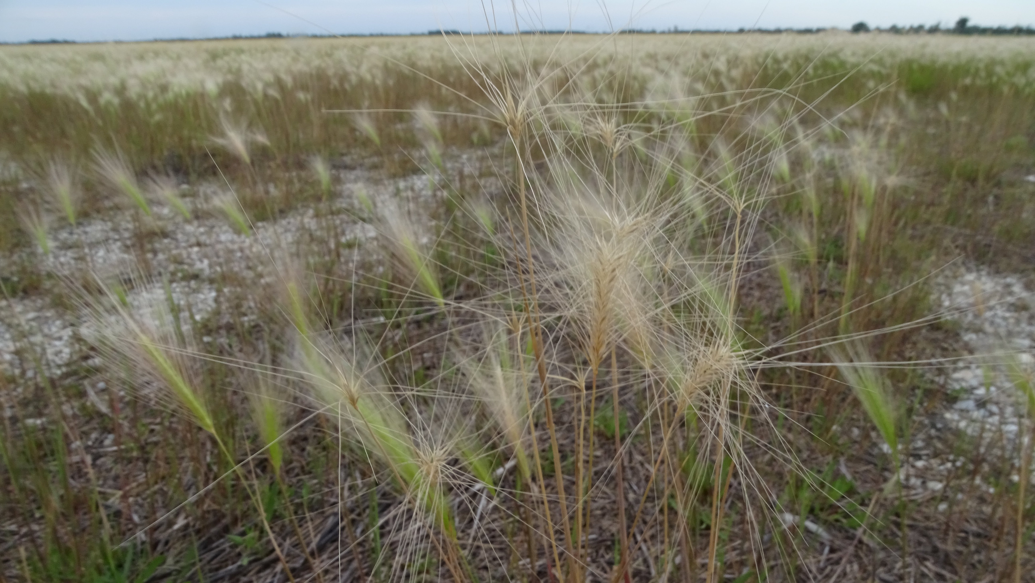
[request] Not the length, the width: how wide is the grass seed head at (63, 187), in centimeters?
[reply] Best guess: 4.0 centimeters.
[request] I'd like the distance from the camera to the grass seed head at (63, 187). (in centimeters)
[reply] 80.1 centimeters, roughly.
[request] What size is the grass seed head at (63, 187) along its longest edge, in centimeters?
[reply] It's 9.0 centimeters long.
